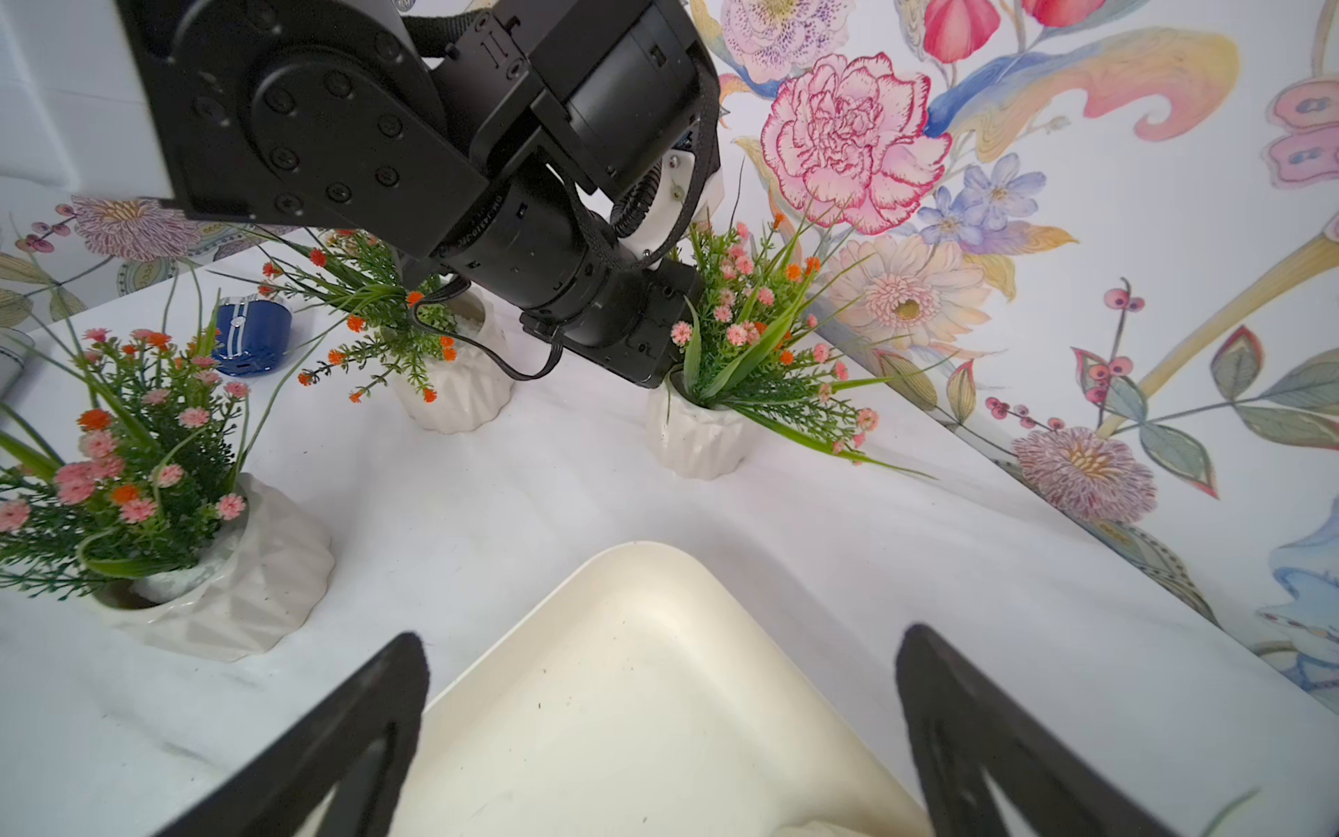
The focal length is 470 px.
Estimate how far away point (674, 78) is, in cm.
15.2
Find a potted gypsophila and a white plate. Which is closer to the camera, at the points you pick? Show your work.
Potted gypsophila: pixel (146, 527), depth ≈ 20.2 cm
White plate: pixel (634, 716), depth ≈ 28.4 cm
Comparison: 20.2 < 28.4
Answer: potted gypsophila
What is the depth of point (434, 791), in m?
0.258
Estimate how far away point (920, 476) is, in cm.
39.6
